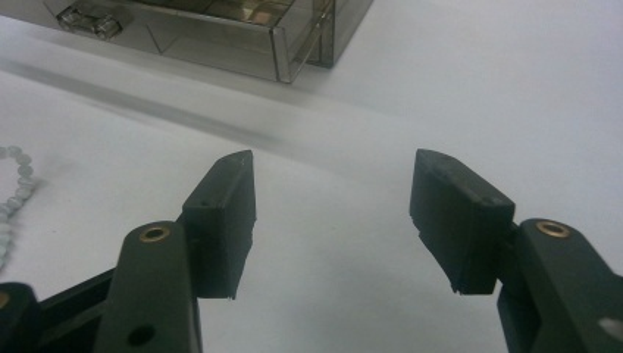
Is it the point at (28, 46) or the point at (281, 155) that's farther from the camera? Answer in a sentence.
Looking at the point at (28, 46) and the point at (281, 155), the one further back is the point at (28, 46).
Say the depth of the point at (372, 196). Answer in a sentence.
Judging by eye, the point at (372, 196) is 16.0 centimeters from the camera.
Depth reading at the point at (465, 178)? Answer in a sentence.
From where the picture was taken, the point at (465, 178) is about 8.1 centimeters away.
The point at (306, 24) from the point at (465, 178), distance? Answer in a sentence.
From the point at (306, 24) to the point at (465, 178) it is 12.1 centimeters.
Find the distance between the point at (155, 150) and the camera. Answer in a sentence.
The camera is separated from the point at (155, 150) by 18.0 centimeters.
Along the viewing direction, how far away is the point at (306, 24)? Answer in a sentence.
The point at (306, 24) is at a depth of 16.3 centimeters.
